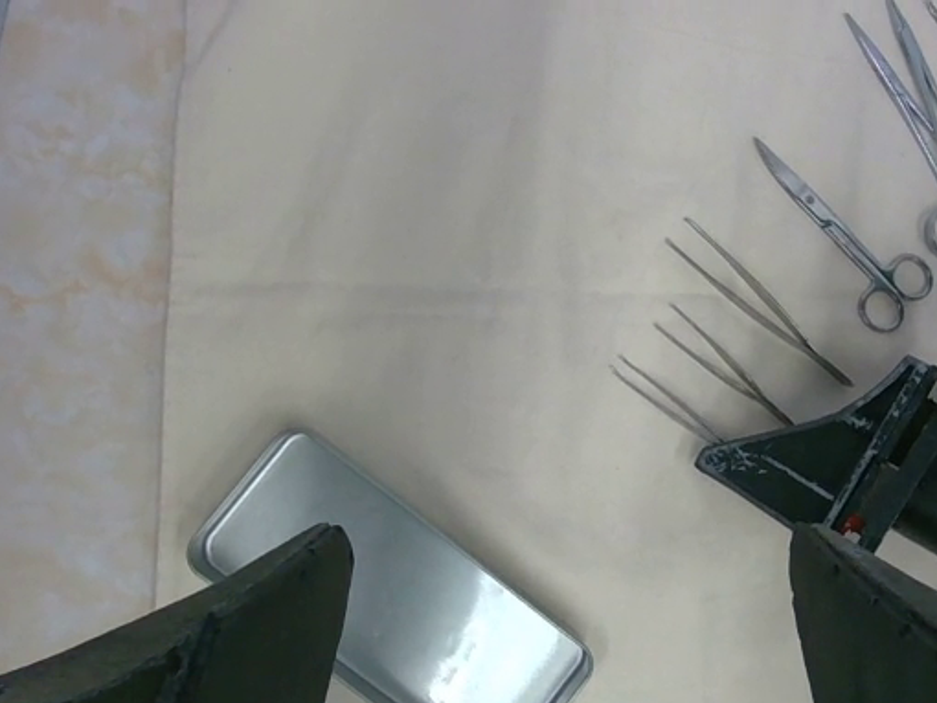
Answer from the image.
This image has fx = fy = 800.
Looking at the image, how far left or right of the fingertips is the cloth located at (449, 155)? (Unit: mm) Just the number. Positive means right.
-65
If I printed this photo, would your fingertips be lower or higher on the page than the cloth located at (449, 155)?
lower
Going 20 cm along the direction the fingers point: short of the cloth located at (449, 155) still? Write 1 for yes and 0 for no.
1
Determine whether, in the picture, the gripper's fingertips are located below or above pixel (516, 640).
above
